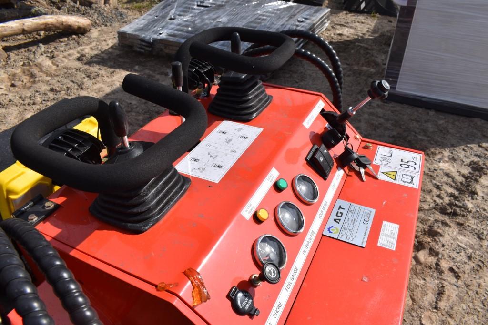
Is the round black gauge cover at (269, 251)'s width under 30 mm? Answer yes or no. no
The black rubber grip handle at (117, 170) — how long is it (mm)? 261 mm
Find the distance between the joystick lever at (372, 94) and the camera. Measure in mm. 1013 mm
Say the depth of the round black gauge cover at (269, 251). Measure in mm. 834 mm
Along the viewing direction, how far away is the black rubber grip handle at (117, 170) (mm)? 643 mm
